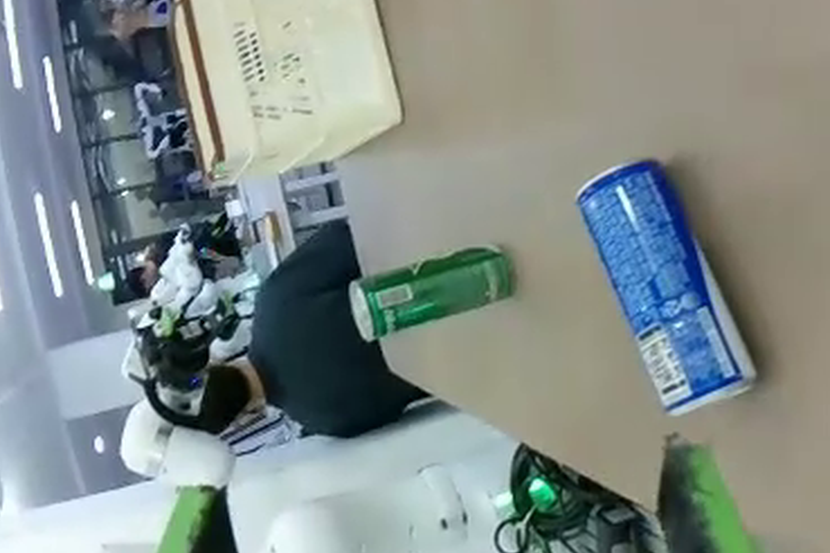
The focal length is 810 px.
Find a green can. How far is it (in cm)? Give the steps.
Location: (471, 277)
Edges: (355, 313), (510, 266)
Apparent size = sqrt((510 - 355)**2 + (313 - 266)**2) = 162 px
Physical size ~ 13.8 cm
Distance = focal length * physical size / apparent size = 810 * 13.8 / 162 = 69.0 cm
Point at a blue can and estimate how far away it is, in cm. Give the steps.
Location: (691, 345)
Edges: (615, 170), (713, 399)
Apparent size = sqrt((713 - 615)**2 + (399 - 170)**2) = 249 px
Physical size ~ 13.1 cm
Distance = focal length * physical size / apparent size = 810 * 13.1 / 249 = 42.6 cm
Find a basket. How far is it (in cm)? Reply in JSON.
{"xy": [282, 57], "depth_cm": 81.4}
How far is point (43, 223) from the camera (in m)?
5.05
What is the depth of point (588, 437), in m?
0.64
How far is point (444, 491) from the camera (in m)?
1.05
